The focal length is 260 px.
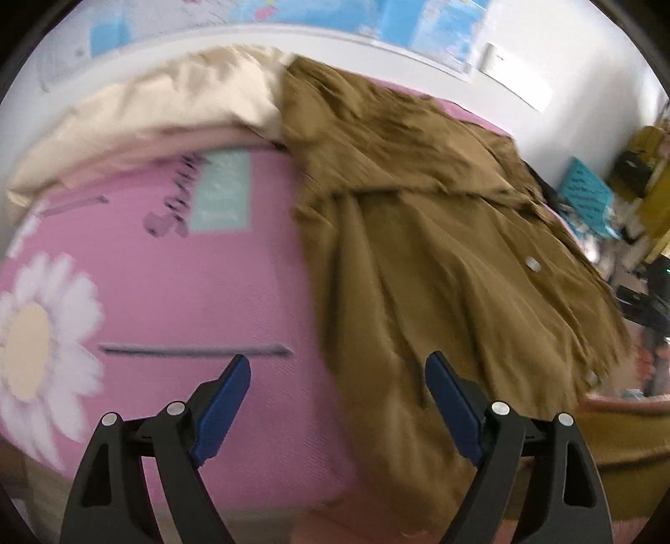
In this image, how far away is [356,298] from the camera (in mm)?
141

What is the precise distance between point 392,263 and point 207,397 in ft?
0.433

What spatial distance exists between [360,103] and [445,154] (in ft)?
0.371

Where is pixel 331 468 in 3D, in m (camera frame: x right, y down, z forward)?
(-0.002, 0.094, 0.110)

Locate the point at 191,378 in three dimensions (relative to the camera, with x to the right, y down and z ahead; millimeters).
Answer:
(-80, 51, 121)

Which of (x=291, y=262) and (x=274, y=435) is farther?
(x=291, y=262)

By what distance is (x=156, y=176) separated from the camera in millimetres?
199

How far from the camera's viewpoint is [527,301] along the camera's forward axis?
0.169 metres

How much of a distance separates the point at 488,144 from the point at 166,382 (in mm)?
508

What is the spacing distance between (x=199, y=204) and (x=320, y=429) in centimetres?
19.6

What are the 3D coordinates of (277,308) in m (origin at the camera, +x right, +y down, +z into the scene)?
(-0.036, 0.013, 0.157)

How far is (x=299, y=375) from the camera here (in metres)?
0.136

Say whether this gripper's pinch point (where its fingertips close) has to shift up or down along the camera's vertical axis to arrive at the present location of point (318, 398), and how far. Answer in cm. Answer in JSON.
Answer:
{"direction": "down", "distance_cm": 2.6}

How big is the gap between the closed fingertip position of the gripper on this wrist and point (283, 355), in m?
0.031

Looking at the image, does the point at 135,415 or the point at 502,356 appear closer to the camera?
the point at 135,415

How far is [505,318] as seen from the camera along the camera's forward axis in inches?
5.53

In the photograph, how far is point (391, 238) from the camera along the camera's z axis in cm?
17.5

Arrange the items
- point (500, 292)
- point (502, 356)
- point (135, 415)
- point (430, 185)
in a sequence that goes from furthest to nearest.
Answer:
point (430, 185)
point (500, 292)
point (502, 356)
point (135, 415)

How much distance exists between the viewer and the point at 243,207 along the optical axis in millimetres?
198

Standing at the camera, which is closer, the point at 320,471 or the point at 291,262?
the point at 320,471

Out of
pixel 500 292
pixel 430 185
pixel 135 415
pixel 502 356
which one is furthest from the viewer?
pixel 430 185

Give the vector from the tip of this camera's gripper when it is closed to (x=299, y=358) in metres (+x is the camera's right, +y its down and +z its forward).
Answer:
(-0.020, 0.006, 0.011)

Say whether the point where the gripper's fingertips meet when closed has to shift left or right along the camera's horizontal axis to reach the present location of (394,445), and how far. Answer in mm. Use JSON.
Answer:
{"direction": "right", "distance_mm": 28}

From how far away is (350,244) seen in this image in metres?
0.157

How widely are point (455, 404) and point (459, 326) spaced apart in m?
0.077

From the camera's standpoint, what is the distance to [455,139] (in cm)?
26.3

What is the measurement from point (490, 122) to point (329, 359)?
2.237ft
